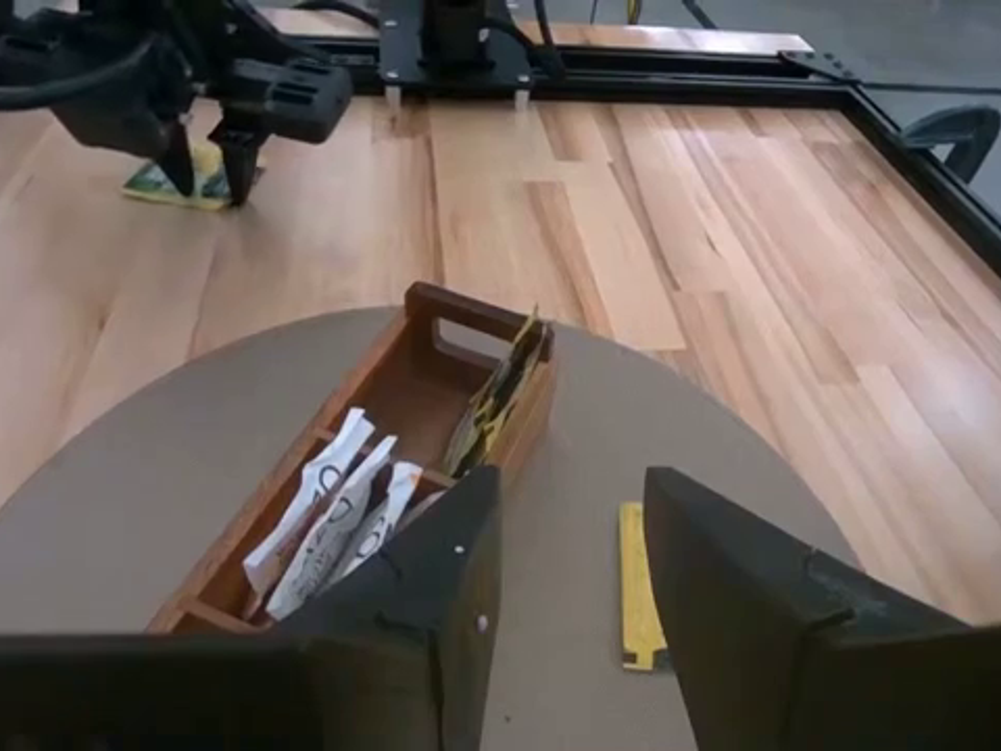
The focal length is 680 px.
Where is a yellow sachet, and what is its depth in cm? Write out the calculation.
Position in the image: (635, 589)
Edges: (639, 501), (644, 670)
Size in the image = √((644 - 639)² + (670 - 501)²) = 169 px
True size ≈ 7.5 cm
Depth = focal length × true size / size in the image = 680 × 7.5 / 169 = 30.2 cm
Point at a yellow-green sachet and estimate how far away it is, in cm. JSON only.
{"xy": [149, 188], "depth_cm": 44.3}
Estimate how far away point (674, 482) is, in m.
0.10
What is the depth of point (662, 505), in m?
0.10
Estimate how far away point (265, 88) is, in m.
0.36
